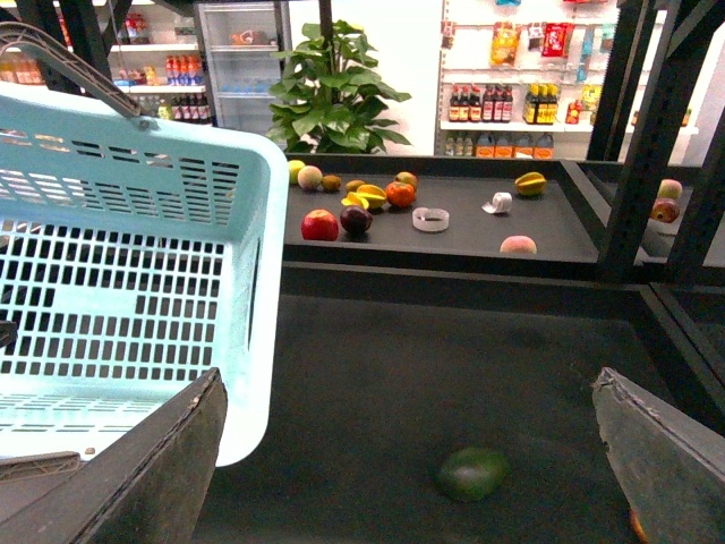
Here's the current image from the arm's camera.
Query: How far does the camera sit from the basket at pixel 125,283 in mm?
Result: Looks like 528 mm.
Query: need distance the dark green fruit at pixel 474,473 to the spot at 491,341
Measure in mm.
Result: 306 mm or so.
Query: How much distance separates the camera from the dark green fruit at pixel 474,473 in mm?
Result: Maybe 533 mm.
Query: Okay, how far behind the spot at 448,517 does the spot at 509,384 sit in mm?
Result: That's about 183 mm.
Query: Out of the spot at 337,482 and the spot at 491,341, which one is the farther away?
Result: The spot at 491,341.
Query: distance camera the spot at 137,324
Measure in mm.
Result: Somewhere near 532 mm.
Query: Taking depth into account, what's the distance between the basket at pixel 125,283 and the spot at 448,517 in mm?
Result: About 467 mm.
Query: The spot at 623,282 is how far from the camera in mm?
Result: Roughly 830 mm from the viewpoint.
